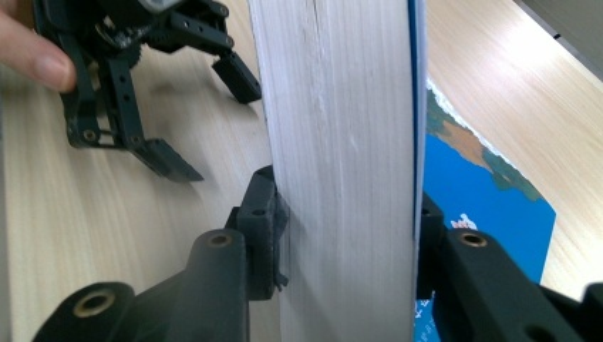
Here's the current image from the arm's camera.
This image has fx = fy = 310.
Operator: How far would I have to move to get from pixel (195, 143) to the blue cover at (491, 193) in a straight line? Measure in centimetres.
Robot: 24.4
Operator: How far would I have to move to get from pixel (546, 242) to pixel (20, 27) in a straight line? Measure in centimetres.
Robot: 36.4
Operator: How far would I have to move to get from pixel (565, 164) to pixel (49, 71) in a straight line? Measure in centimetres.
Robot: 40.8
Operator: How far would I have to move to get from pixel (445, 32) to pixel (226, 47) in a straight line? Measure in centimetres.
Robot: 28.2
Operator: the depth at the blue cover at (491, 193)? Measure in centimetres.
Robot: 25.9
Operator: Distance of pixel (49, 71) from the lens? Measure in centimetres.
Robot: 14.4
